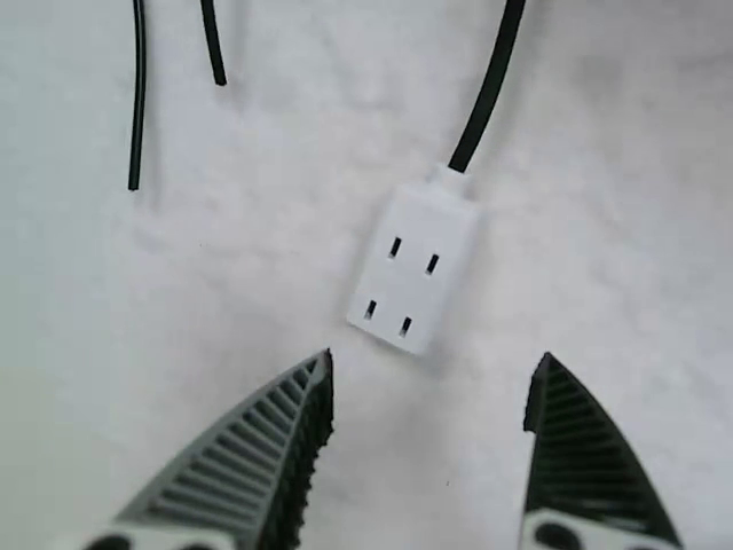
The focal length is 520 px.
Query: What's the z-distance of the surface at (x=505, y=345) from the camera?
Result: about 16.0 cm
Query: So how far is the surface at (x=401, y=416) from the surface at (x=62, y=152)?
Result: about 15.0 cm
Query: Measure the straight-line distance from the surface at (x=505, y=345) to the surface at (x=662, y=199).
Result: about 5.9 cm
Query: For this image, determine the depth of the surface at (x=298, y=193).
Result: about 16.6 cm
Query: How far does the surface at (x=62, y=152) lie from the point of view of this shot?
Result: about 18.6 cm
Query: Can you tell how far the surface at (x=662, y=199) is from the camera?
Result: about 13.9 cm
